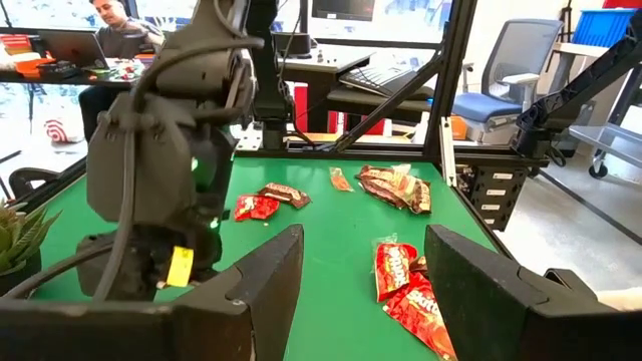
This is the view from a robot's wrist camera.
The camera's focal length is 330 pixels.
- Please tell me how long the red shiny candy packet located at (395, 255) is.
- 61 mm
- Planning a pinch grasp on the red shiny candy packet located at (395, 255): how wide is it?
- 40 mm
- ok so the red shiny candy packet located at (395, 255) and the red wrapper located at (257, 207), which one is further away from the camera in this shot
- the red wrapper
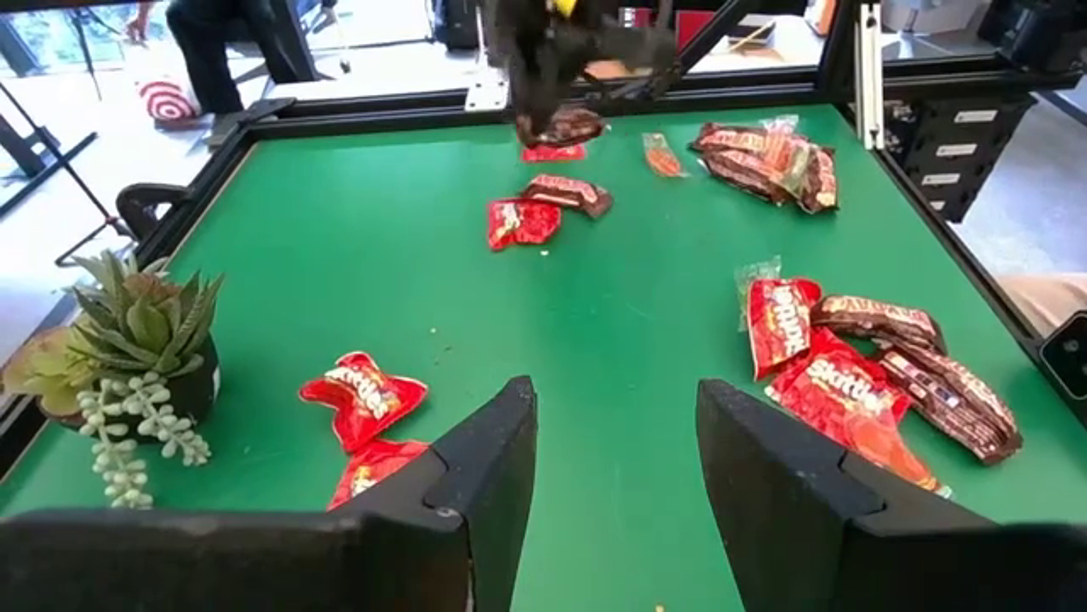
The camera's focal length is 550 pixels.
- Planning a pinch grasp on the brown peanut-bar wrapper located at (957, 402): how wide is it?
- 39 mm
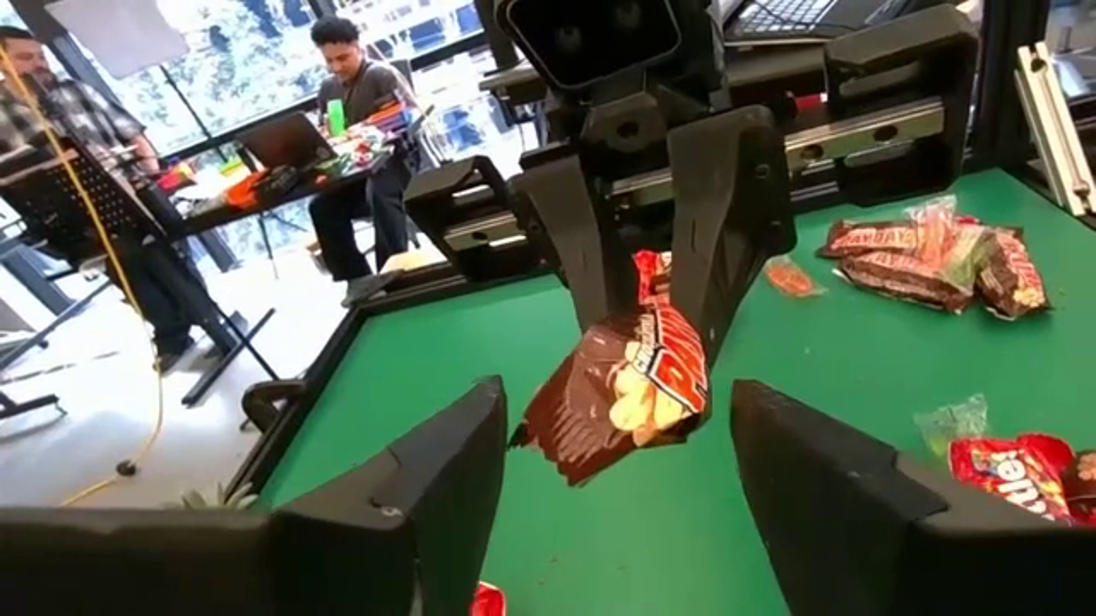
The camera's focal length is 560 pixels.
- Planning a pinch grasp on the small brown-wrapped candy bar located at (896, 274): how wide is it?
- 34 mm
